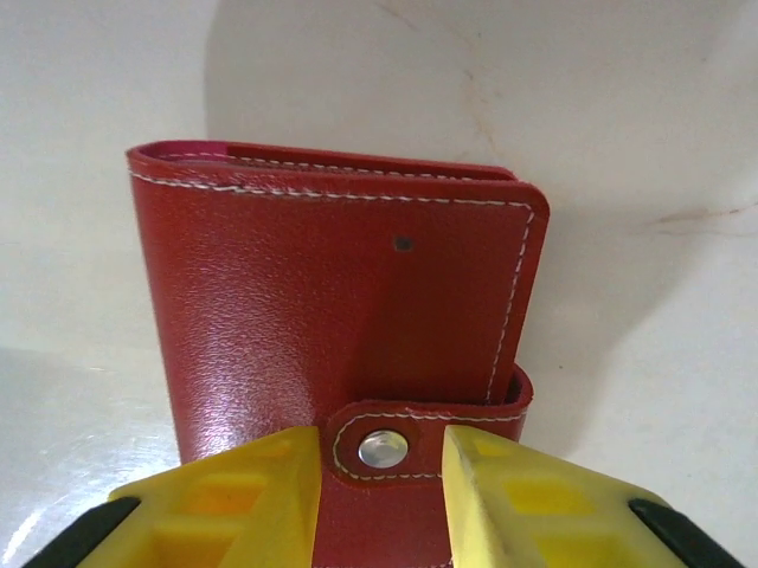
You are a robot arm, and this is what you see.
How far must I translate sideways so my jaws align with the red card holder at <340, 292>?
0.8 cm left
Vertically, in the tool's frame, how far is it from the tool tip's line to the red card holder?
A: 3.4 cm down B: 3.4 cm up
B
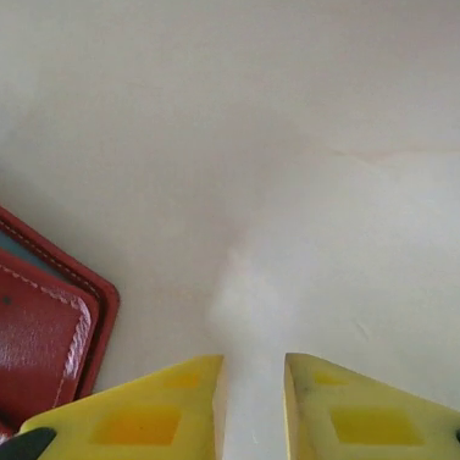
How far must I translate sideways so my jaws align with the red card holder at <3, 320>?
A: 6.6 cm right B: 6.6 cm left
B
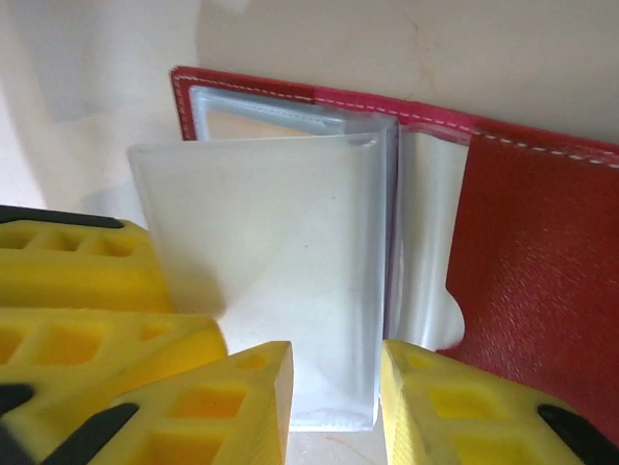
How far must I translate sideways so my jaws align with the red cover at <556, 279>?
A: 4.2 cm left B: 4.2 cm right
B
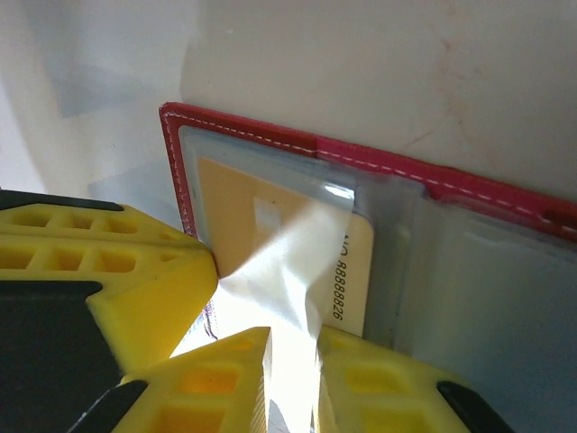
How far must I translate sideways so my jaws align with the red cover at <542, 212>?
A: 3.6 cm right B: 3.6 cm left
A
